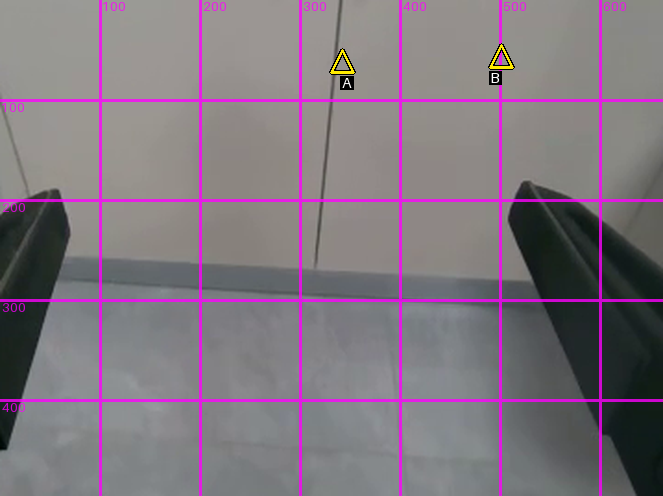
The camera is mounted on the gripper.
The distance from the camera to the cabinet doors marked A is sixty-seven centimetres.
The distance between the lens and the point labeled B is sixty-seven centimetres.
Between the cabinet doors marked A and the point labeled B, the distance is seventeen centimetres.
